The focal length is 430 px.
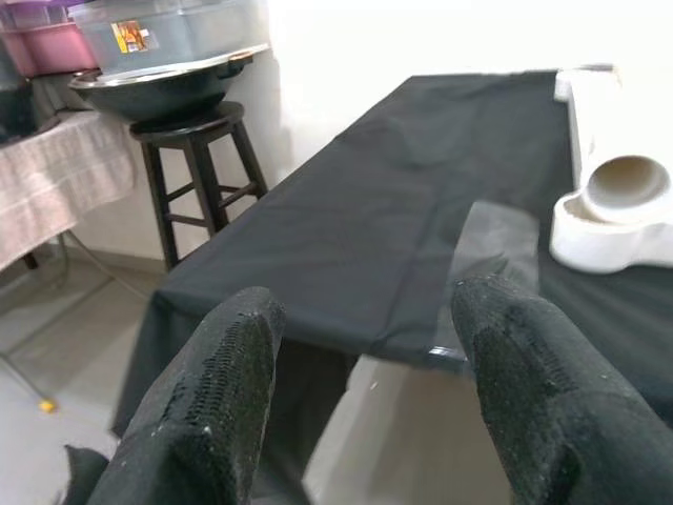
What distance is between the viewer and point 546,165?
45.7 cm

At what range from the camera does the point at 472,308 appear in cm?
8.9

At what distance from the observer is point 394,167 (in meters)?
0.50

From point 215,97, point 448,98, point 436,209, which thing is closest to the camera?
point 436,209

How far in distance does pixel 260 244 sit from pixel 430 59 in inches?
28.52

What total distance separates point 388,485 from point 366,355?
70.6cm

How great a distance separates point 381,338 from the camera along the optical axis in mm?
274

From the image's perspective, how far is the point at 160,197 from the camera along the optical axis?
1.04 m

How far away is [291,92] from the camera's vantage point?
3.466ft

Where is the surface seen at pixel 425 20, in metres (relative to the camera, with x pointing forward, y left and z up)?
(0.889, -0.181, 0.482)

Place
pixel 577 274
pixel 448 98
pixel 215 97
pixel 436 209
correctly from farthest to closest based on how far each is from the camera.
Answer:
pixel 215 97, pixel 448 98, pixel 436 209, pixel 577 274

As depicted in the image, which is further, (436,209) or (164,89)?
(164,89)

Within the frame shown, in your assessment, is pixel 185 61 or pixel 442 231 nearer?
pixel 442 231

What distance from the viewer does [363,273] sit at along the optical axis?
13.08 inches

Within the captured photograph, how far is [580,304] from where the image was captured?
0.27 metres

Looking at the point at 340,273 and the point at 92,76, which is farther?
the point at 92,76

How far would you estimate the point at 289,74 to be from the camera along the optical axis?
1.04 meters

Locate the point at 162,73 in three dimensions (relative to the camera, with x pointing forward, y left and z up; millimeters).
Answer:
(847, 350, 354)

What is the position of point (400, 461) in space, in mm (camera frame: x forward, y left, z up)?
(891, -129, -438)

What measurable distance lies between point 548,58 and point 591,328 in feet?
2.59

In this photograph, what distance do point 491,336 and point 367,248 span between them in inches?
11.13

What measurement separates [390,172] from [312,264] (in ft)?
0.63

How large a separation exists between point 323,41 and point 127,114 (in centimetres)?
45.4
